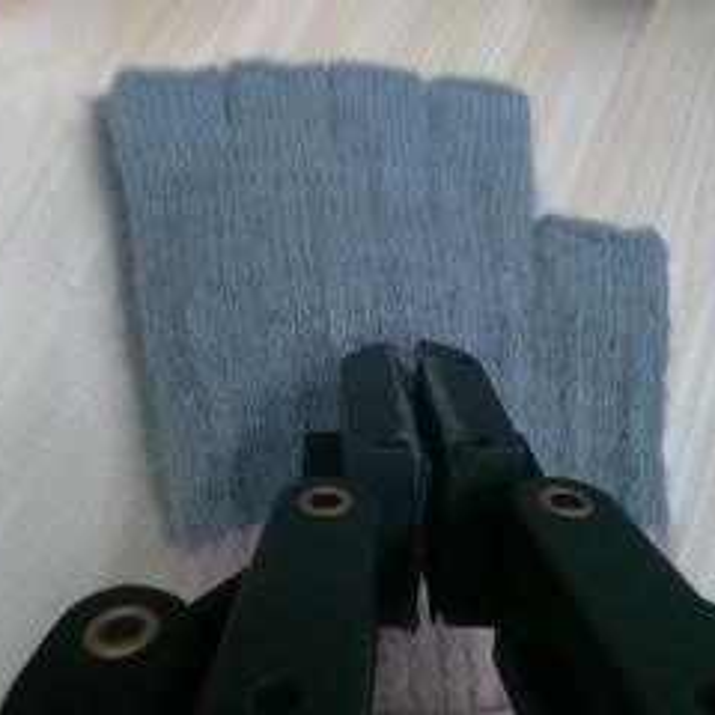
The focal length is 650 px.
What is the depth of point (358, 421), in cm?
8.4
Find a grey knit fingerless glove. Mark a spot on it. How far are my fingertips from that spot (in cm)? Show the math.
Where the fingertips would meet: pixel (403, 400), depth ~ 11.4 cm
Grey knit fingerless glove: pixel (314, 269), depth ~ 12.6 cm
Ahead = object depth - fingertip depth = 12.6 - 11.4 = 1.2 cm
Right of the fingertips ~ -1.6 cm
Down from the fingertips ~ -2.5 cm
Total distance = sqrt(ahead**2 + right**2 + down**2) = sqrt(1.2**2 + (-1.6)**2 + (-2.5)**2) = 3.2 cm
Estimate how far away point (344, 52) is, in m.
0.169
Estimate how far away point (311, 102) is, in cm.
14.1
